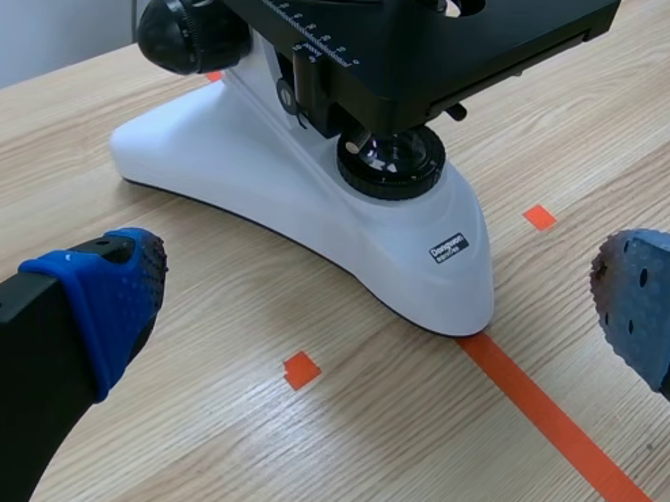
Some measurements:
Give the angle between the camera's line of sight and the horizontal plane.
~52 deg

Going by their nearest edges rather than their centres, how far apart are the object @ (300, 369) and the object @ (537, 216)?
~8 inches

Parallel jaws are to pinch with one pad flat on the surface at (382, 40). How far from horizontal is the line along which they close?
~86 deg

